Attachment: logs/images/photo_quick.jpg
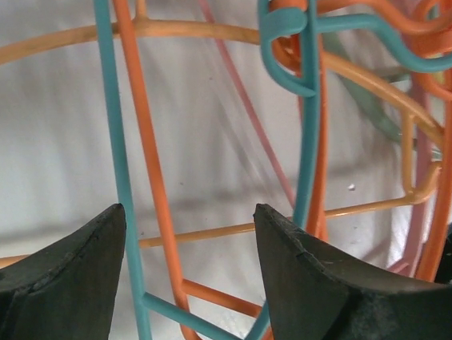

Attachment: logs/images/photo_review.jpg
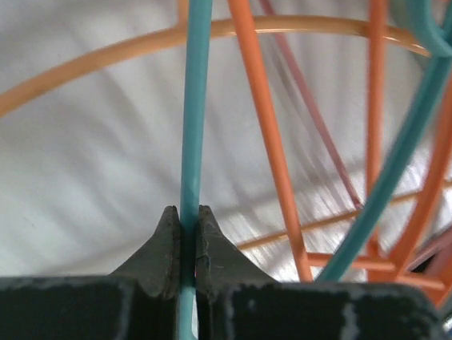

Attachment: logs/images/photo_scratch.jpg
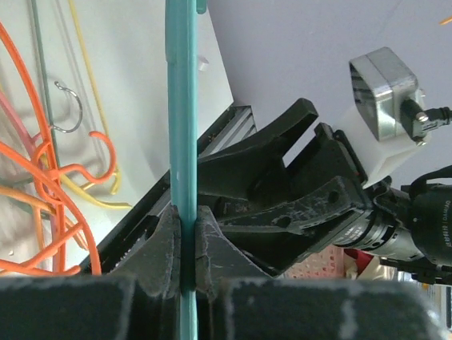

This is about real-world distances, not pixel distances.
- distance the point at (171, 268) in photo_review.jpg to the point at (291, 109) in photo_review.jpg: 130 mm
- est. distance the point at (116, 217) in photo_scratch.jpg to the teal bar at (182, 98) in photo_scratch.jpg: 384 mm
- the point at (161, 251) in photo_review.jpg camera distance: 91 mm
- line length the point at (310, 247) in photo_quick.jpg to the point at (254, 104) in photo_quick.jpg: 133 mm
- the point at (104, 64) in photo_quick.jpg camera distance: 154 mm
